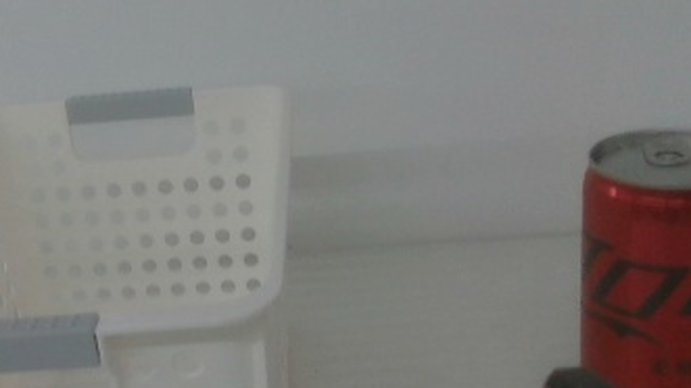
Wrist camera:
The range from the camera to the can at (666, 288) is 33.3 cm.
The distance between the lens and pixel (608, 36) is 61.3 cm.
Looking through the camera, the dustbin at (53, 330) is about 27.6 cm away.
As for pixel (299, 1) and pixel (627, 274), the farther away is pixel (299, 1).
The camera sees pixel (673, 15) at a depth of 61.0 cm.
From the viewpoint of this photo, pixel (370, 136) is 63.1 cm away.
The distance separating pixel (370, 136) and the dustbin at (53, 330) is roughly 37.8 cm.
